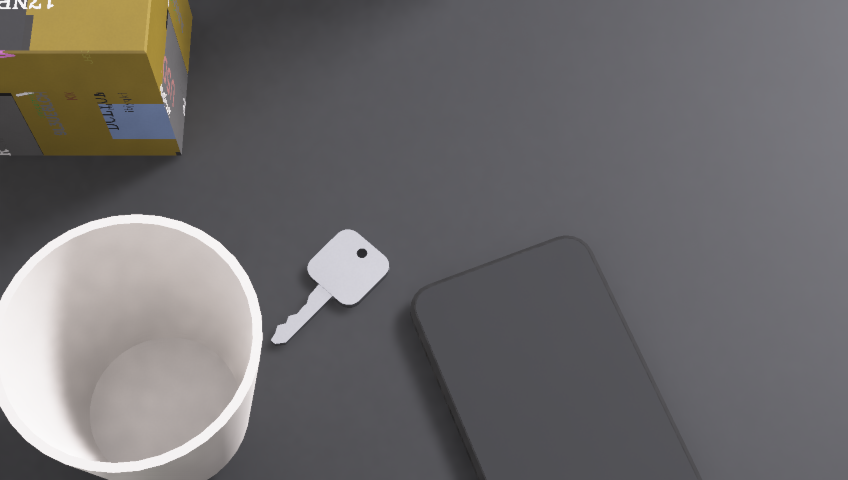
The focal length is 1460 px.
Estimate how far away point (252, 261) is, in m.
0.548
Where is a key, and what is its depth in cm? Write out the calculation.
Pixel: (337, 279)
Edge pixels: (273, 343), (371, 245)
Size in pixels = sqrt((371 - 273)**2 + (343 - 245)**2) = 139 px
Actual size ~ 5.2 cm
Depth = focal length * actual size / size in pixels = 1460 * 5.2 / 139 = 54.6 cm
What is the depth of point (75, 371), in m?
0.508
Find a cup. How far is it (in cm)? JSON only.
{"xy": [131, 350], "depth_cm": 52.9}
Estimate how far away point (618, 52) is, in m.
0.583
